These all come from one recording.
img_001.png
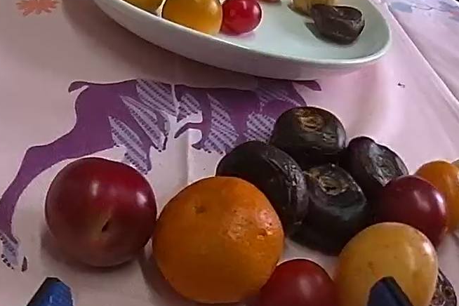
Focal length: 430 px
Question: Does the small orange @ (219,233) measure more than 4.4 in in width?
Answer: No

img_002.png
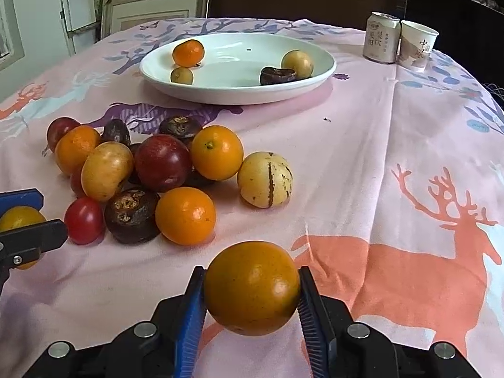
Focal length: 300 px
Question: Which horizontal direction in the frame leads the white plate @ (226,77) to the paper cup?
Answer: Right

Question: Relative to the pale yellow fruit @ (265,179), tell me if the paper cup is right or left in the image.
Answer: Right

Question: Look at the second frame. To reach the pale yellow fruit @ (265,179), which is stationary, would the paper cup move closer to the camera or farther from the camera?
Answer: Closer

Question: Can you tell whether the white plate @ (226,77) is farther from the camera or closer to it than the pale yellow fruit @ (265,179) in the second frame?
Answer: Farther

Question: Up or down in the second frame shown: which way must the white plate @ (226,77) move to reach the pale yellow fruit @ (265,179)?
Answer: Down

